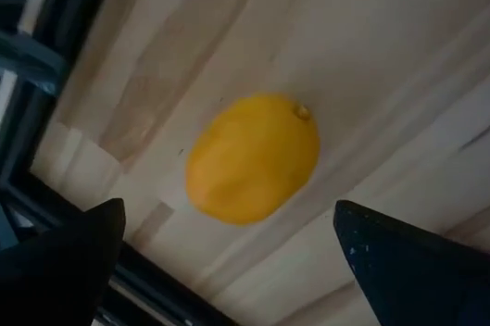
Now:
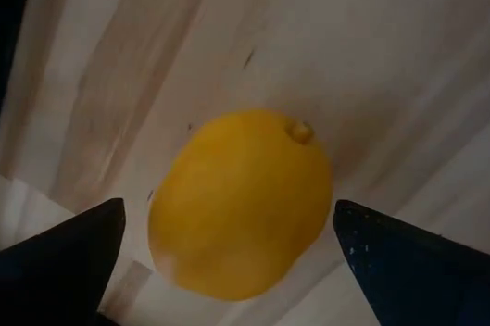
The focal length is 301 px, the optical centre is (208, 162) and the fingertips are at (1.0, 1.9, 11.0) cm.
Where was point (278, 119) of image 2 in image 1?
[287, 103]
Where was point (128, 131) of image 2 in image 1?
[171, 99]
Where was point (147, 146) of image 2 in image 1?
[185, 113]
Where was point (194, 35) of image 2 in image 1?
[235, 33]
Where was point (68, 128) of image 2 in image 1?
[123, 92]
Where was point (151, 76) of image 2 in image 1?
[196, 60]
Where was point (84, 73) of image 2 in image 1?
[143, 52]
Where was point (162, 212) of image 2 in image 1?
[197, 160]
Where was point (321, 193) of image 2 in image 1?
[313, 154]
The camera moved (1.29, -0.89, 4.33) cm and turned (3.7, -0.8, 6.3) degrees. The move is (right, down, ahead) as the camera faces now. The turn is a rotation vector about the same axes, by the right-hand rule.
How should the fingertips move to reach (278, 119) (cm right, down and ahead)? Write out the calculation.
Match in image 1: (287, 103)
Lens distortion: small
Corrected for the turn = (287, 103) rotated by (-3.7, 0.8, -6.3) degrees = (285, 114)
Shift in x = 285 - 278 = 7 px, too small to triangulate
Estimated depth ≈ 9.3 cm
Right of the camera = (x - centre x) * depth / focal length = (278 - 208) * 9.3 / 301 = 2.2 cm
Down from the camera = (y - centre y) * depth / focal length = (119 - 162) * 9.3 / 301 = -1.3 cm
From the fingertips = (right, down, depth) - fingertips = (2.2, -1.3, 9.3) - (1.0, 1.9, 11.0) = (1.2, -3.2, -1.7) cm
Between the fingers? no
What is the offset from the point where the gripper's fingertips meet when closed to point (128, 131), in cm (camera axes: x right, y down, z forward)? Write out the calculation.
Match in image 1: (171, 99)
Lens distortion: small
Corrected for the turn = (171, 99) rotated by (-3.7, 0.8, -6.3) degrees = (170, 123)
Shift in x = 170 - 128 = 42 px
Pixels from centre = 170 - 208 = -38 px
Depth = (focal length * move right - pixels from centre * move ahead) / shift = (301 * 1.29 - (-38) * 4.33) / 42 = (388.29 - (-164.54)) / 42 = 552.83 / 42 = 13.2 cm
Right of the camera = (x - centre x) * depth / focal length = (128 - 208) * 13.2 / 301 = -3.5 cm
Down from the camera = (y - centre y) * depth / focal length = (131 - 162) * 13.2 / 301 = -1.4 cm
From the fingertips = (right, down, depth) - fingertips = (-3.5, -1.4, 13.2) - (1.0, 1.9, 11.0) = (-4.5, -3.3, 2.2) cm
Between the fingers? no
